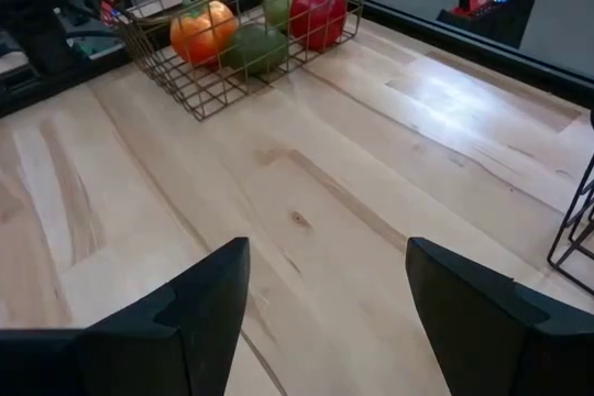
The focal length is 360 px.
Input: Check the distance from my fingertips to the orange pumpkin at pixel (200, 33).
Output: About 15.1 inches straight-line.
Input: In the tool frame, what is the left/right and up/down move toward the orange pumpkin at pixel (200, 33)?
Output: The gripper should go 5.1 inches left and 3.4 inches up.
